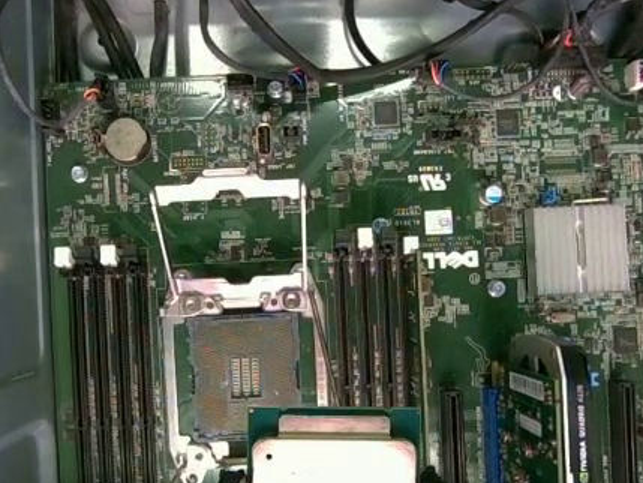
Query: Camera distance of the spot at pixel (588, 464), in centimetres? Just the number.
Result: 21.2
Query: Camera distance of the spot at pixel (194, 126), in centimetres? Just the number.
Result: 28.3
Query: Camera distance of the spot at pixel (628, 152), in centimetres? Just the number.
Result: 29.3
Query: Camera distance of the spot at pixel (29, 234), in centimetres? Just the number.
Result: 26.1
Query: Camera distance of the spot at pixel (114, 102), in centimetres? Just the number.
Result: 28.0
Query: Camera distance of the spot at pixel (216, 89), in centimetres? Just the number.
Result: 28.5
